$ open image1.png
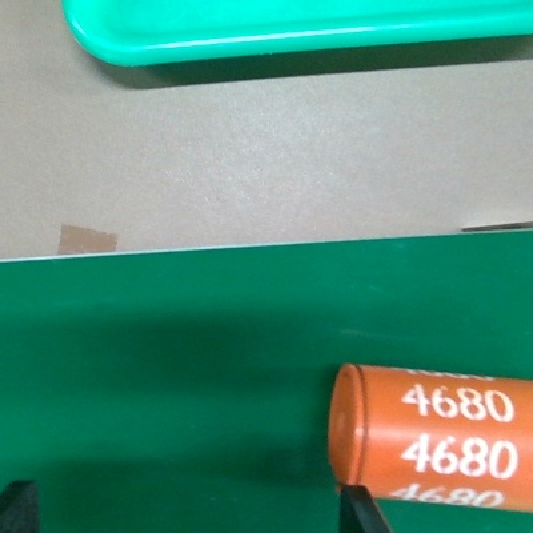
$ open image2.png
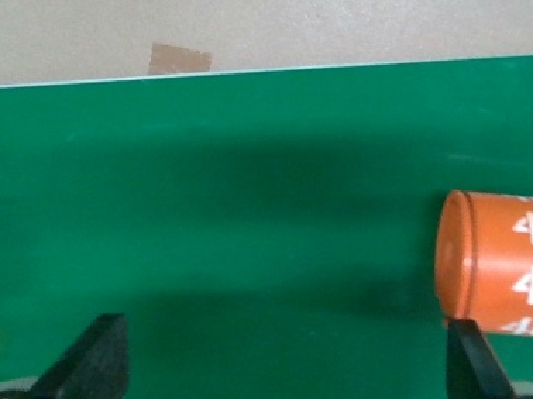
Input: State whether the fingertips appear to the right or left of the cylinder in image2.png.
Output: left
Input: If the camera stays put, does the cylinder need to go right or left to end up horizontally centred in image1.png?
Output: left
